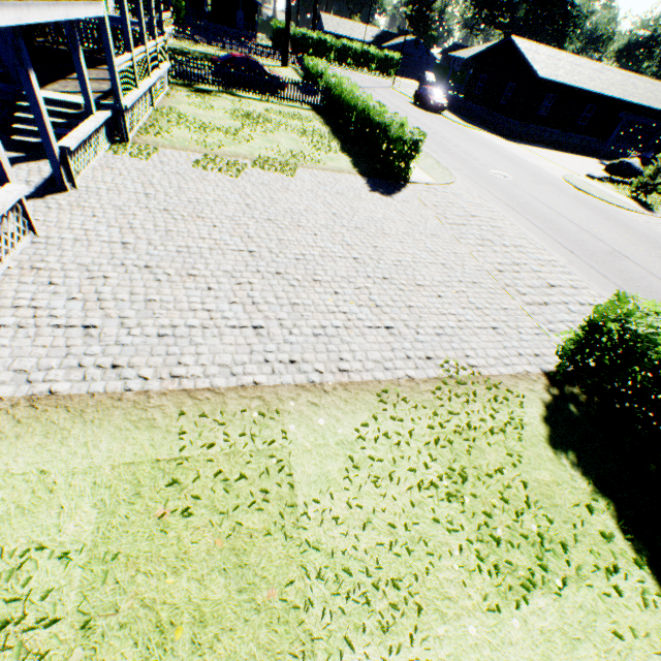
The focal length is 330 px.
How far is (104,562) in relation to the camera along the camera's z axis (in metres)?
3.07

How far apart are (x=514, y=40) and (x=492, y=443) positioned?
40.6 m

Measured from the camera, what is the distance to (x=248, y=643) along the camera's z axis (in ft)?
9.40

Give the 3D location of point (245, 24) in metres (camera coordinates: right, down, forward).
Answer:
(-14.16, -50.87, 54.91)

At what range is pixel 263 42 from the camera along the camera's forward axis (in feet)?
185

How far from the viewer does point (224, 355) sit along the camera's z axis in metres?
5.13

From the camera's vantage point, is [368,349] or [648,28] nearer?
[368,349]

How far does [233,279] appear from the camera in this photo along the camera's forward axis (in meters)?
6.60

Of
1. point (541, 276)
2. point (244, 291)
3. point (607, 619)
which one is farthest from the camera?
point (541, 276)

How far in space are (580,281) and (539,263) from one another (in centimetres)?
123

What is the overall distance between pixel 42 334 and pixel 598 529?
8023mm

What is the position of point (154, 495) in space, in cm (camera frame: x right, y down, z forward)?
(-189, 177, 355)

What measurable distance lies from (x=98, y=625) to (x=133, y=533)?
2.24 feet

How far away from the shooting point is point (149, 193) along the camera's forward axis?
8539 mm

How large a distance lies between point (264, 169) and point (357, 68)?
52497 millimetres

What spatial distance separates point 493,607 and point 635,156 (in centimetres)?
4173

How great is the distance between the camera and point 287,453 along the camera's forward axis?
418 cm

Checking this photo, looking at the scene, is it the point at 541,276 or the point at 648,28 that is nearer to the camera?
the point at 541,276

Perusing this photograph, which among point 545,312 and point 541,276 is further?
point 541,276

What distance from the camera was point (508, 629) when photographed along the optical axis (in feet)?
10.8

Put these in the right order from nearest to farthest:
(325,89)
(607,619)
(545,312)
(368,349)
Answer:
(607,619) < (368,349) < (545,312) < (325,89)

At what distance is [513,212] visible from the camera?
13.4 metres

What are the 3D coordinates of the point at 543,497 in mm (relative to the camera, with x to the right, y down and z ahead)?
(2861, 2238, 4434)
